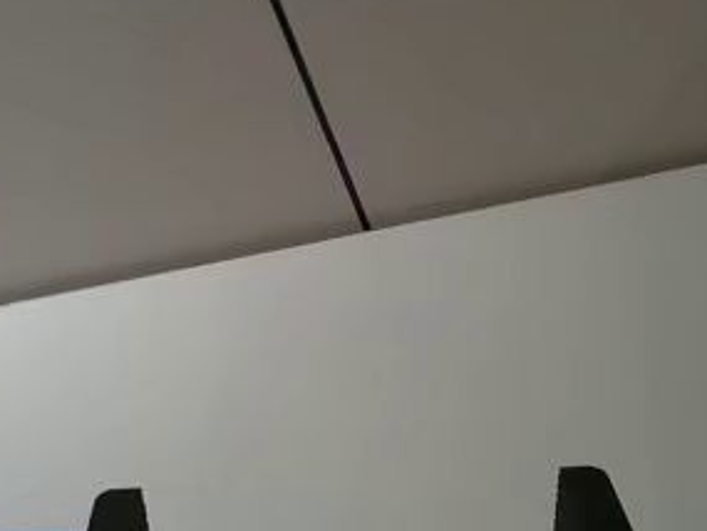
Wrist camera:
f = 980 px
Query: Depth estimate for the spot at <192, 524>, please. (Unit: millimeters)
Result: roughly 453 mm
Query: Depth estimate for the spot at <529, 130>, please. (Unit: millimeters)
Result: roughly 511 mm
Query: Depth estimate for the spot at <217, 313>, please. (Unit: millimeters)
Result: roughly 547 mm
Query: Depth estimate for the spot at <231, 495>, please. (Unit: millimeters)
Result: roughly 458 mm
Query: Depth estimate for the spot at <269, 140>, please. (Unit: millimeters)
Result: roughly 523 mm
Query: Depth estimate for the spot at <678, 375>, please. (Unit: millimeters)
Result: roughly 431 mm
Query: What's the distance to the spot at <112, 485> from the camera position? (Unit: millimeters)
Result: roughly 485 mm
